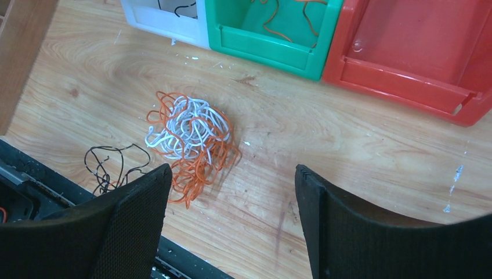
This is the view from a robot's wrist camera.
* **closer object to fingertips the wooden organiser near <26, 14> vs the white bin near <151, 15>:** the white bin
